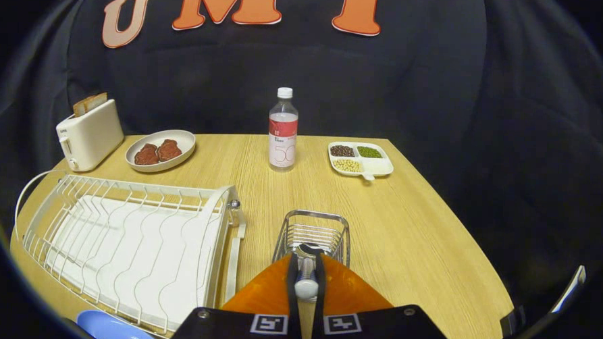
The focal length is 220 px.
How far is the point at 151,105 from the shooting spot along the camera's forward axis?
0.605 metres

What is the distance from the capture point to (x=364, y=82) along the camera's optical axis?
621 mm

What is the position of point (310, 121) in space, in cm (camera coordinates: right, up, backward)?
(2.8, 17.7, -69.1)

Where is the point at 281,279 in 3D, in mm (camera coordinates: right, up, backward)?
(-11, -70, -109)

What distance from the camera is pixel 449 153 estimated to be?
0.693 metres

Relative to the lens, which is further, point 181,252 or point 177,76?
point 177,76

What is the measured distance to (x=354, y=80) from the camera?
0.616m

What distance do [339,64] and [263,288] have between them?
665 millimetres

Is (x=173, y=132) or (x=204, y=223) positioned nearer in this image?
(x=204, y=223)

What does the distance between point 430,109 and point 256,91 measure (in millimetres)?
578

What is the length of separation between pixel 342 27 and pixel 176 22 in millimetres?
515

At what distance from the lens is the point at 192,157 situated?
47.5cm

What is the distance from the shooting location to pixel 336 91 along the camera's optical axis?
2.090ft

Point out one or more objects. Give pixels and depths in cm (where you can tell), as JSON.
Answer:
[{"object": "worktop", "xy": [406, 232], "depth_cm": 31.2}, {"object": "wire basket", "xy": [312, 235]}, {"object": "dish rack", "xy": [136, 238], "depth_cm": 24.7}]

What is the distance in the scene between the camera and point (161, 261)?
226 millimetres

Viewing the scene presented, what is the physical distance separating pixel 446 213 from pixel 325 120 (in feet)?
1.579

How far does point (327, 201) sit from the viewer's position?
377mm

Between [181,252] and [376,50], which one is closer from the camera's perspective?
[181,252]
